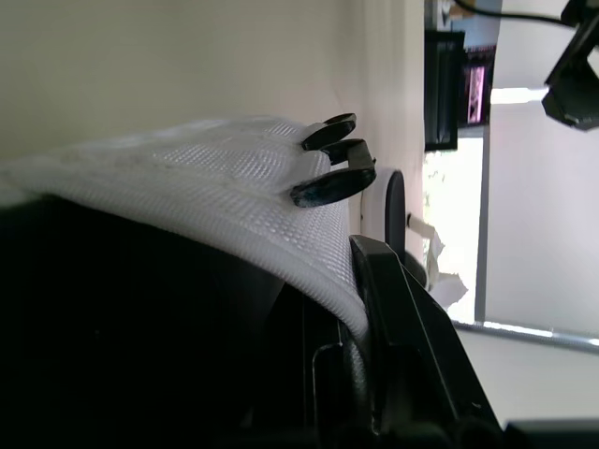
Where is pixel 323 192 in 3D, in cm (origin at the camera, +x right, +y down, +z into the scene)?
(0.4, -0.6, 7.2)

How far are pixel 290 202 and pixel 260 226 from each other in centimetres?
1.2

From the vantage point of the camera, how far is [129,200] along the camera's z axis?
63 millimetres

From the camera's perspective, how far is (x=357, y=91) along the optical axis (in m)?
0.33

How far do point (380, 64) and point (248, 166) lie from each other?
14.44 inches

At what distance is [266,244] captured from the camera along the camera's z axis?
0.200 ft

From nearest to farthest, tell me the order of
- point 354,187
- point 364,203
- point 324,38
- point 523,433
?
point 523,433
point 354,187
point 324,38
point 364,203

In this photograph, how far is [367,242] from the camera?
0.261 ft

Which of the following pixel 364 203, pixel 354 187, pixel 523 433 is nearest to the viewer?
pixel 523 433

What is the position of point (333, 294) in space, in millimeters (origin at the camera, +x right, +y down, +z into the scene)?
(6, 11, 61)

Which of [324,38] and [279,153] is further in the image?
[324,38]

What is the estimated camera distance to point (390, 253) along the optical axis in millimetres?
75

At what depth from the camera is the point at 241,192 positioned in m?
0.07

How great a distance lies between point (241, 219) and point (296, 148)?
4.6 centimetres

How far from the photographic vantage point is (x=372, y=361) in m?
0.06

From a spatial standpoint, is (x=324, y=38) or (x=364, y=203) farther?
(x=364, y=203)

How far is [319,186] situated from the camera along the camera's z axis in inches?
2.82

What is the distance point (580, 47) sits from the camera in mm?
222

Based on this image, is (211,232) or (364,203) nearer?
(211,232)

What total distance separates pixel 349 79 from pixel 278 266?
0.933 ft

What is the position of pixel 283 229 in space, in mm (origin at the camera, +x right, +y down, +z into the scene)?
(-3, 1, 65)
